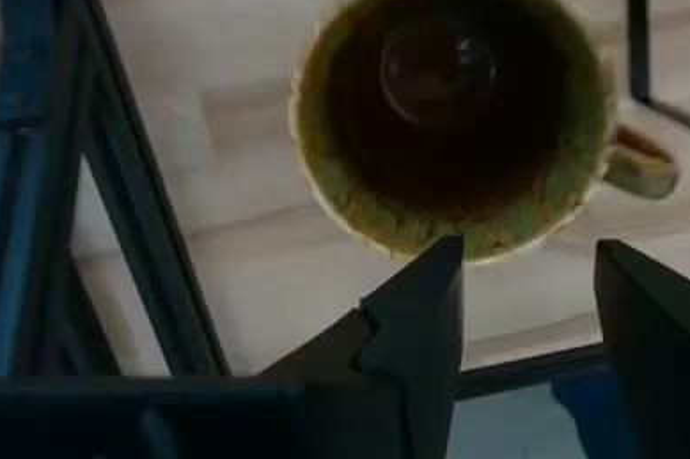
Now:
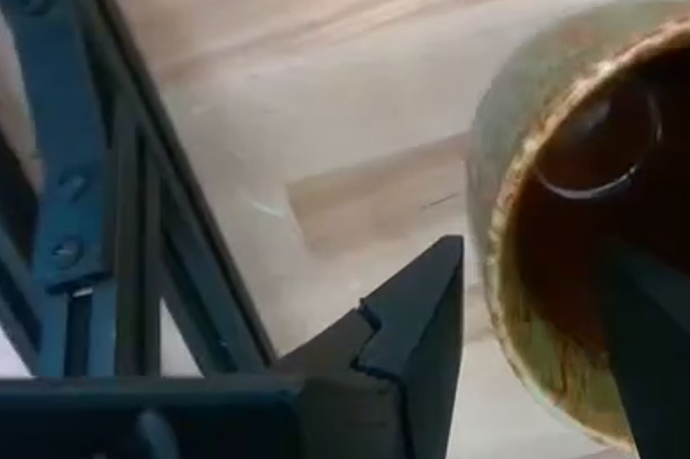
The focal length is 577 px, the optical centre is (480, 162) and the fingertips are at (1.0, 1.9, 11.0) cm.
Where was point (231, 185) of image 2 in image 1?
[156, 91]
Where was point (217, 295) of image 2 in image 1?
[135, 172]
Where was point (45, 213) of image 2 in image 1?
[0, 81]
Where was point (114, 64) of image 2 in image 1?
out of view
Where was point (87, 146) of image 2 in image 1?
[39, 26]
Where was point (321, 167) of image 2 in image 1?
[229, 81]
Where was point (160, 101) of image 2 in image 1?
[102, 10]
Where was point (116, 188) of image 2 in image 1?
[58, 63]
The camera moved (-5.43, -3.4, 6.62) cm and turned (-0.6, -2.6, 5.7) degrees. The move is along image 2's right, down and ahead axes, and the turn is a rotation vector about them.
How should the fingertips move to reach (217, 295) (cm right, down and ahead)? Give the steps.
Match in image 1: (135, 172)
Lens distortion: small
With the camera's turn undone = (135, 172) rotated by (0.6, 2.6, -5.7) degrees = (172, 198)
Parallax in y = 198 − 295 = -97 px
Pixels from centre = 198 − 162 = 36 px
Depth = (focal length × move down − pixels from centre × move ahead) ÷ parallax = (577 × (-3.4) − 36 × 6.62) ÷ (-97) = (-1961.8 − 238.32) ÷ (-97) = -2200.12 ÷ (-97) = 22.7 cm
Right of the camera = (x − centre x) × depth ÷ focal length = (217 − 480) × 22.7 ÷ 577 = -10.3 cm
Down from the camera = (y − centre y) × depth ÷ focal length = (295 − 162) × 22.7 ÷ 577 = 5.2 cm
Offset = (right, down, depth) − fingertips = (-10.3, 5.2, 22.7) − (1.0, 1.9, 11.0) = (-11.3, 3.3, 11.7) cm
Would closing now pinch that exact spot? no
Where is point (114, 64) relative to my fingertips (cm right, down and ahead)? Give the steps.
Match in image 1: out of view, so can't triangulate
Depth ≈ 19.0 cm
Right of the camera ≈ -12.2 cm
Down from the camera ≈ -3.3 cm
Offset = (right, down, depth) − fingertips = (-12.2, -3.3, 19.0) − (1.0, 1.9, 11.0) = (-13.2, -5.2, 8.0) cm
Would closing now pinch that exact spot? no
